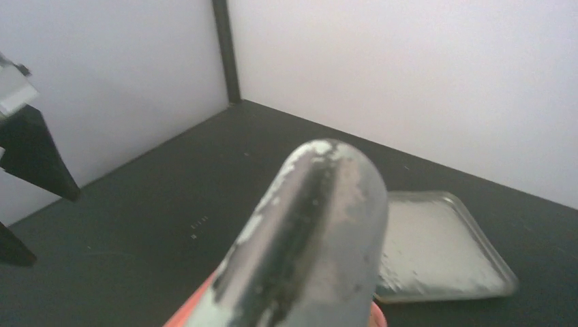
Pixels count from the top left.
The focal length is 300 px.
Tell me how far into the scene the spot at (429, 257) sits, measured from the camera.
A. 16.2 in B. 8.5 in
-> A
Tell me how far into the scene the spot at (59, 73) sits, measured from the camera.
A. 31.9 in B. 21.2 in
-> B
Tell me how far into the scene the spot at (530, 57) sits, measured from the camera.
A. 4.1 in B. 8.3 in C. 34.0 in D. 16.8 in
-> D
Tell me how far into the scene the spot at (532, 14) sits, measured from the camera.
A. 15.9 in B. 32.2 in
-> A
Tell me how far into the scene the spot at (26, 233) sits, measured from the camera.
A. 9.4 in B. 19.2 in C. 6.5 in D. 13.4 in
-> B
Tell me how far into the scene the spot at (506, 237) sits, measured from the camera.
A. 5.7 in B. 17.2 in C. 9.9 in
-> B
